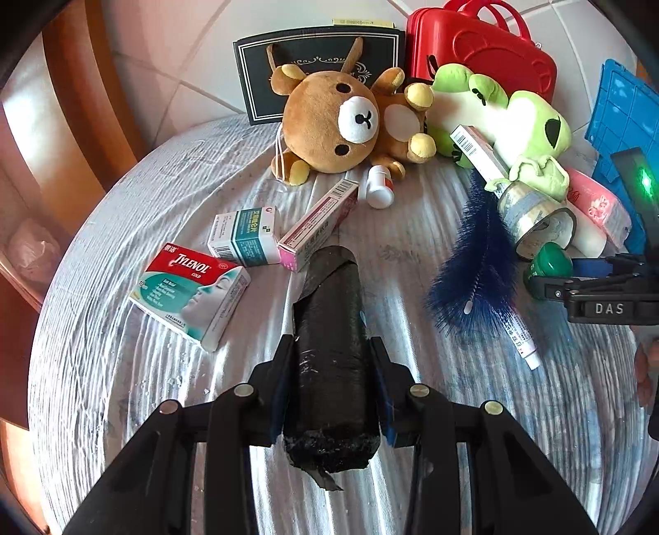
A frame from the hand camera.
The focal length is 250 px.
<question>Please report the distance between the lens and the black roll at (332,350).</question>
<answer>10.3 centimetres</answer>
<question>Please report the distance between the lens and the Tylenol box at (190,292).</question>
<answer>18.3 centimetres</answer>
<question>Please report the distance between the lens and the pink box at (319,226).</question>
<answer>20.0 centimetres</answer>
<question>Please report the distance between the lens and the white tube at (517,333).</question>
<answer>15.6 centimetres</answer>
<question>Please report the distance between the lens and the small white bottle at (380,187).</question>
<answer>22.6 centimetres</answer>
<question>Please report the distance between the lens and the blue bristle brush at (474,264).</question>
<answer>18.2 centimetres</answer>
